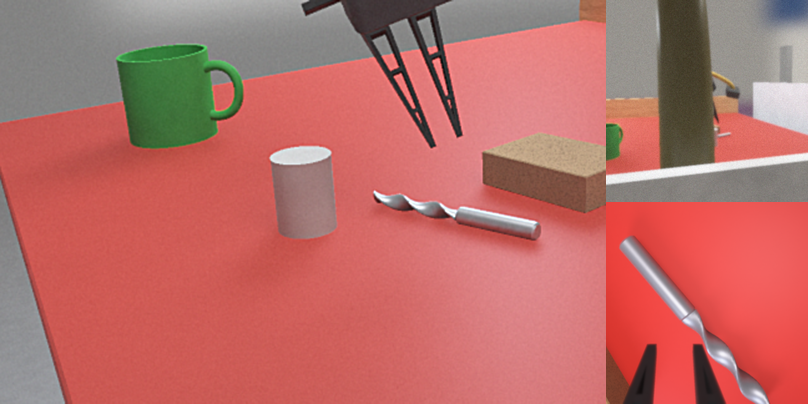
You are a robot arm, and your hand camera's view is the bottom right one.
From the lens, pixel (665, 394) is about 17.8 centimetres away.
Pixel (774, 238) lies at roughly 14.4 centimetres from the camera.
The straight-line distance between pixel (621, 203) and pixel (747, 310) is 9.9 centimetres.
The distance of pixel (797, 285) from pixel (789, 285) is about 0.4 centimetres.
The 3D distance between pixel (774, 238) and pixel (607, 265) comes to 10.2 centimetres.
